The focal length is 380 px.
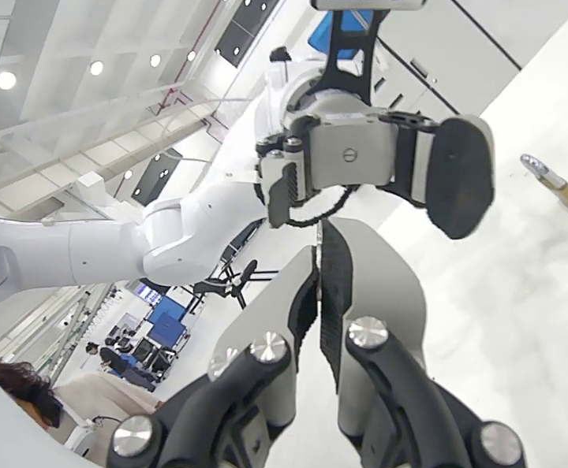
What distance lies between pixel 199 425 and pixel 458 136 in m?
0.160

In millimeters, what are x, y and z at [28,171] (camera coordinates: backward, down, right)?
(-5013, -837, -3424)

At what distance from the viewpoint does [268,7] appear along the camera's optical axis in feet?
19.943

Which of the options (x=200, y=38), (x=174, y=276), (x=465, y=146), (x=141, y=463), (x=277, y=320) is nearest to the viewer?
(x=141, y=463)

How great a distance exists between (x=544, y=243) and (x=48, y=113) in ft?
18.855

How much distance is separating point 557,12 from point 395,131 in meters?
3.229

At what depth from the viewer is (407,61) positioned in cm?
193.7

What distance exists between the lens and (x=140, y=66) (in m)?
5.686

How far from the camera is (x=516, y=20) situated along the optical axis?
302.0 centimetres

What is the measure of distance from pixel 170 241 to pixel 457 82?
200.7cm

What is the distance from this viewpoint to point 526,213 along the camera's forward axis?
0.343 meters

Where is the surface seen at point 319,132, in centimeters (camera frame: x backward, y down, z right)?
(-22.1, -5.8, 2.1)

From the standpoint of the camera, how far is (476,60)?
1919 mm

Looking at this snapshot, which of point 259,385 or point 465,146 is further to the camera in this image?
point 465,146

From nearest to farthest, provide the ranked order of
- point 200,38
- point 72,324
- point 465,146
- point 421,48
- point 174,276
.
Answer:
1. point 465,146
2. point 174,276
3. point 421,48
4. point 72,324
5. point 200,38

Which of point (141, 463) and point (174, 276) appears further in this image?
point (174, 276)

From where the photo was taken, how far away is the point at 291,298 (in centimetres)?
10.5

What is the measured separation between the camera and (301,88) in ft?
0.961

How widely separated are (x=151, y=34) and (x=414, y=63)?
16.053 ft

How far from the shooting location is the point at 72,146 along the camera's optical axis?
5.519 meters

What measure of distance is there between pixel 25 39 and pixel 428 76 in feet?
13.439

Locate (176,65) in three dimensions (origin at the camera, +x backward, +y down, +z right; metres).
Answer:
(-6.332, -2.807, -1.787)

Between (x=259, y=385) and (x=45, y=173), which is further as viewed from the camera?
(x=45, y=173)
